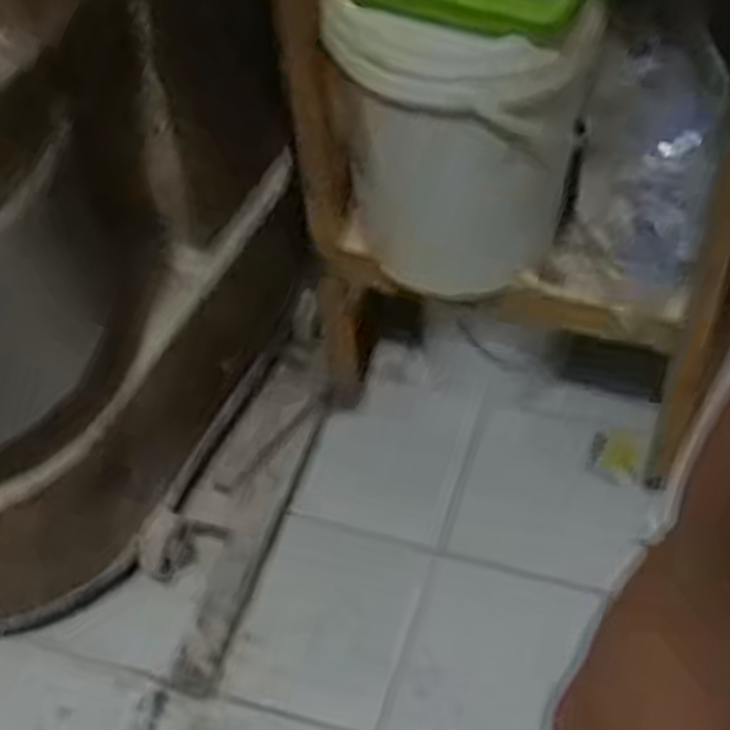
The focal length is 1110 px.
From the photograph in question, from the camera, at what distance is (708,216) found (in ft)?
4.251

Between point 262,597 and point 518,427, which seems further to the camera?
point 518,427

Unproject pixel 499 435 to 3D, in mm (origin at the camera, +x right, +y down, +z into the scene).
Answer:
(205, 108, 1671)

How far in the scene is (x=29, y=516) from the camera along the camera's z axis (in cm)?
134.9

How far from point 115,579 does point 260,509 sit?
0.264 metres

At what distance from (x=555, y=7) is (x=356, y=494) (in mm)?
795

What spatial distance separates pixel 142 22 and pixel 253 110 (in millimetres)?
206

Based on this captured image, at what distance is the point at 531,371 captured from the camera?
1727 millimetres

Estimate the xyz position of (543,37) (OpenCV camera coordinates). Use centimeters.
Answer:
(18.1, -33.0, 114.1)

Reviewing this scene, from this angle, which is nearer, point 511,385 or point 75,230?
point 75,230

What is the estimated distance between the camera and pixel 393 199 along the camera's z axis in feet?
4.306

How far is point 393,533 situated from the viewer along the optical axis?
1.607m

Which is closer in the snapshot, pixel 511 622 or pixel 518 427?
pixel 511 622

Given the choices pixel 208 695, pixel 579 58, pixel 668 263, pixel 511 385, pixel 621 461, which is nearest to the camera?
pixel 579 58

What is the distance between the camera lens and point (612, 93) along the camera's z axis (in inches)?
49.38

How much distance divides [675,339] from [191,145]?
2.261 ft

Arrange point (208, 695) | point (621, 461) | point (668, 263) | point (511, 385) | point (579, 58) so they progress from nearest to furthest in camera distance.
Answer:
point (579, 58), point (668, 263), point (208, 695), point (621, 461), point (511, 385)

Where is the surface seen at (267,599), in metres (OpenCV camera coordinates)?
(-0.135, 0.324, 1.519)

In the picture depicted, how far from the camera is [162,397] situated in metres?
1.584

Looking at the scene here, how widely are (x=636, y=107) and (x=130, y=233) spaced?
2.152 ft

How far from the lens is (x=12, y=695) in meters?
1.464

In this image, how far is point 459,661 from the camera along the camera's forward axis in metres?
1.467

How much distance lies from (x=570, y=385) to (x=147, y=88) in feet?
2.548
